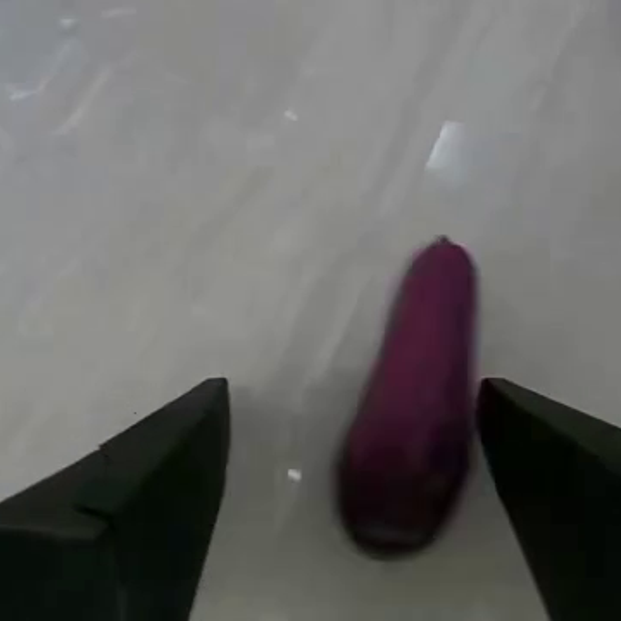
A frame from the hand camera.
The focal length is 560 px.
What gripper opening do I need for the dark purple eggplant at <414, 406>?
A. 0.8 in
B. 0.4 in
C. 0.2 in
A
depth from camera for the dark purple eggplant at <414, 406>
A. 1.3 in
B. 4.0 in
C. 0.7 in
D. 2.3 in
B
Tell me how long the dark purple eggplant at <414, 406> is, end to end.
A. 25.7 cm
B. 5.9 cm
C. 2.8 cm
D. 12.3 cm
B
